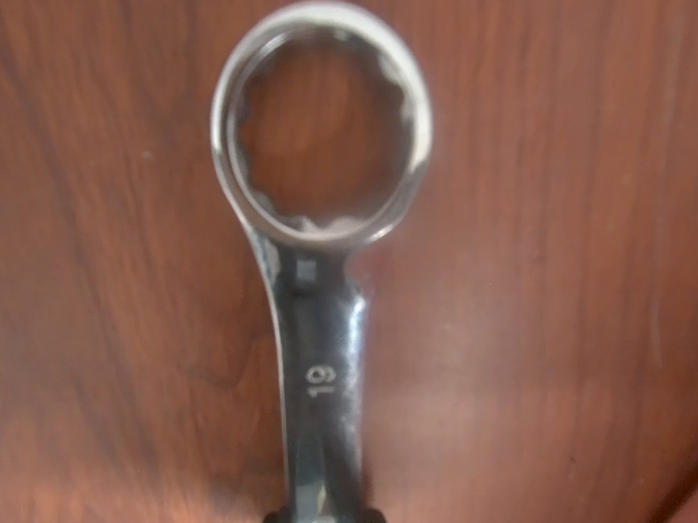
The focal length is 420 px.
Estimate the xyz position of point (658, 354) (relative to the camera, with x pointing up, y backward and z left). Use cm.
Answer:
(-1.7, -8.6, -6.1)

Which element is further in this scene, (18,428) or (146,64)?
(18,428)

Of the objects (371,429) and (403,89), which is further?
(371,429)

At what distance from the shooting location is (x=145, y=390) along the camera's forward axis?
0.08 meters

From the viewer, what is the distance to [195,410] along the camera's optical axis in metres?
0.09

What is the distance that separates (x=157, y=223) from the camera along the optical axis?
70 mm

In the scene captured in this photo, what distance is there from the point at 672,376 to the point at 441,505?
0.06 m

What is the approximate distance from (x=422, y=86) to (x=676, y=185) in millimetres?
46

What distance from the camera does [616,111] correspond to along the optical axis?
0.222 feet

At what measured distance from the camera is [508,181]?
7.1 cm

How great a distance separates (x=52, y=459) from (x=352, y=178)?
87 mm

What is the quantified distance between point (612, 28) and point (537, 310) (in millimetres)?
44

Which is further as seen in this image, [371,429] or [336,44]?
[371,429]

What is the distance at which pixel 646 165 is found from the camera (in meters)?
0.07

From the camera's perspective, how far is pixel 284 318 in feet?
0.25

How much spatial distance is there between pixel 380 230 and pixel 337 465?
4.6 centimetres

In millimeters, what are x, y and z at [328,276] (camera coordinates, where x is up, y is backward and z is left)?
(-3, -73, 4)

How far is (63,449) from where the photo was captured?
0.286 feet

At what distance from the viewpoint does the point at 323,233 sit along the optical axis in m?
0.07

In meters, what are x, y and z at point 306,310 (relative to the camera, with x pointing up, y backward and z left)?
(-0.008, -0.075, 0.008)

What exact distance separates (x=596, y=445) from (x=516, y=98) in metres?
0.07
